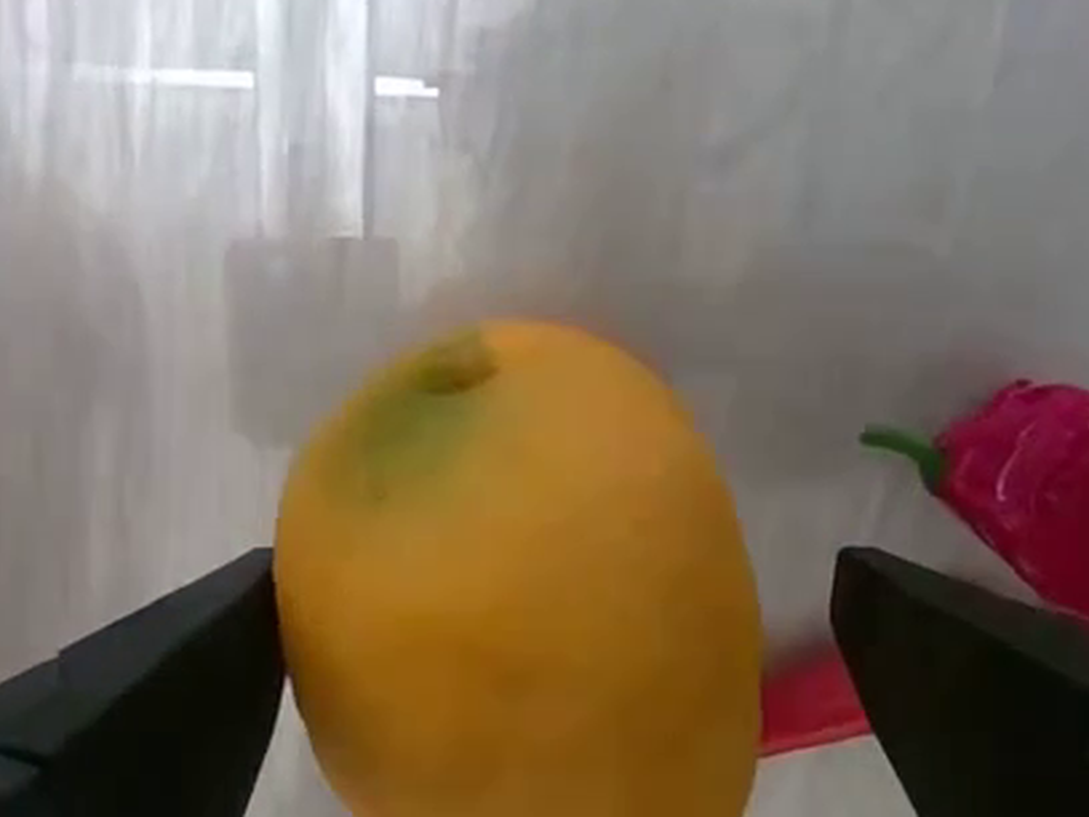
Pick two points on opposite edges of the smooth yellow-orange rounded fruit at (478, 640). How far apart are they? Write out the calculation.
Physical size ≈ 5.0 cm
Edges: (295, 686), (751, 572)
Apparent size = √((751 - 295)² + (686 - 572)²) = 470 px
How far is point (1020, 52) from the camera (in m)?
0.109
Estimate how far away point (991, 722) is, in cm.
7.9
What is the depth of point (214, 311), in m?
0.125
